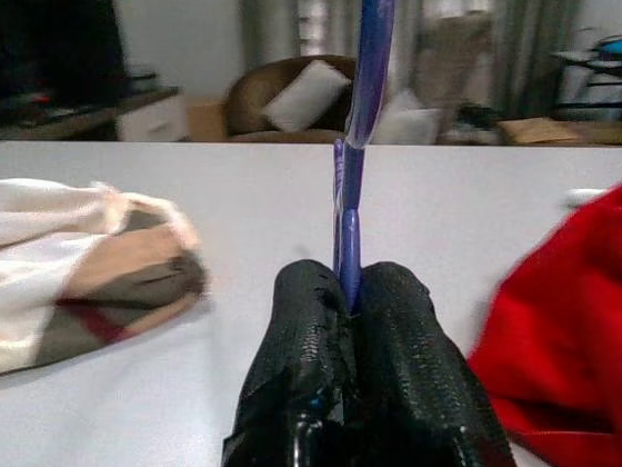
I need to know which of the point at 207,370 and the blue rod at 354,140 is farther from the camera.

The point at 207,370

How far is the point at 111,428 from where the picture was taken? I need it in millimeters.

238 millimeters

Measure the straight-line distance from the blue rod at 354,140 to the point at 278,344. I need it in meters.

0.042 meters

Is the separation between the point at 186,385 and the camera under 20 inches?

Yes

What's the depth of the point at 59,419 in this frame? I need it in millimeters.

244 millimeters

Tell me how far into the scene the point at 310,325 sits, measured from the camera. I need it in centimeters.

7.0 centimeters

